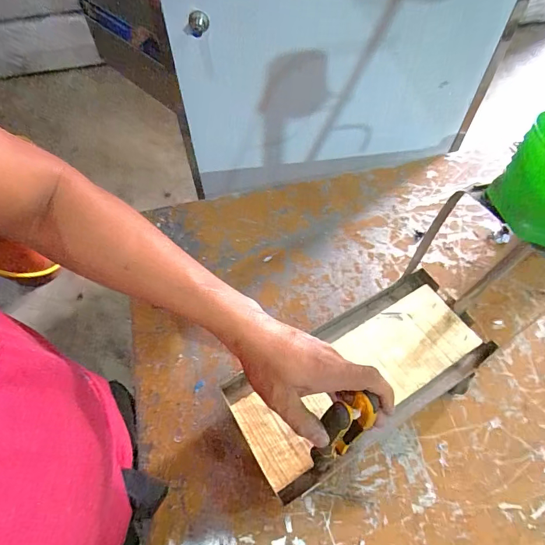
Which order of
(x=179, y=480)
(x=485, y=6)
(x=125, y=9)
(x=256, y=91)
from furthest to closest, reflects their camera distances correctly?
(x=125, y=9) > (x=256, y=91) > (x=485, y=6) > (x=179, y=480)

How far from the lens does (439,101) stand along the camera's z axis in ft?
2.704

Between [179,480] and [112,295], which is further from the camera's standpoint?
[112,295]

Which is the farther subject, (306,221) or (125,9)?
(125,9)

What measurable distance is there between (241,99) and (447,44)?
41.1 centimetres

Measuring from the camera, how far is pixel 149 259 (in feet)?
1.246

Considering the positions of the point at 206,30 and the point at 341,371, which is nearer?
the point at 341,371

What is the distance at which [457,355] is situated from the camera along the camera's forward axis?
56.9 centimetres

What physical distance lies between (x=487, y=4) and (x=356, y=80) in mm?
245

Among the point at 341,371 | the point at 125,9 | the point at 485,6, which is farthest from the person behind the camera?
the point at 125,9

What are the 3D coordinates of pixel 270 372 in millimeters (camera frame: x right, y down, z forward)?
(-2, 91, 364)

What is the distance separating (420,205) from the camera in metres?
0.821

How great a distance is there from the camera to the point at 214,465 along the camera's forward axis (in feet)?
1.912

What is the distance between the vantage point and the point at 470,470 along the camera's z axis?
0.571 m

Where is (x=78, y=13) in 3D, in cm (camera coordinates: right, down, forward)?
(-107.9, -144.3, 215.9)

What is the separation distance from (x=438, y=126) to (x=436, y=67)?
0.140 metres

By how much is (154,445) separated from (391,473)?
352 millimetres

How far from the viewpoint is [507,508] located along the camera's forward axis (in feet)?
1.785

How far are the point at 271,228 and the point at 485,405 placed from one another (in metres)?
0.484

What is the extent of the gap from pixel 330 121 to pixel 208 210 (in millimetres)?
337

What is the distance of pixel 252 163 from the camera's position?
3.206 ft

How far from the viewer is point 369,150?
3.071ft

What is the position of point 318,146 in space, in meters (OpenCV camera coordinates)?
(0.109, -0.300, 0.921)
